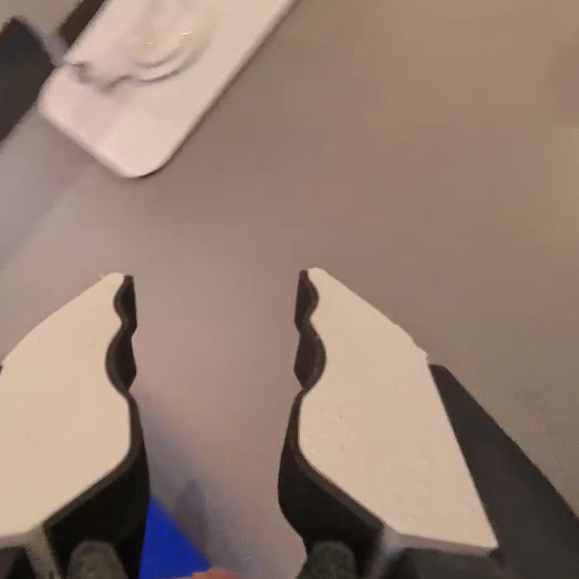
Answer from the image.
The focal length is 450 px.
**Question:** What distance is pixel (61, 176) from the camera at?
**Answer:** It's about 14.8 in away.

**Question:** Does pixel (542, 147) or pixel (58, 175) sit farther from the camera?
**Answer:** Pixel (58, 175) is more distant.

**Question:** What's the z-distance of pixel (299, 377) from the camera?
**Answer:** Estimated at 4.3 in.

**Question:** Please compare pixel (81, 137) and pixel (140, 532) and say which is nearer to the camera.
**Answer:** That would be pixel (140, 532).

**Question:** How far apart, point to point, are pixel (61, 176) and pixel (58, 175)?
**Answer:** Around 0.2 in.

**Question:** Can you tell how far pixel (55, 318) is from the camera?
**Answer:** 3.8 in, roughly.

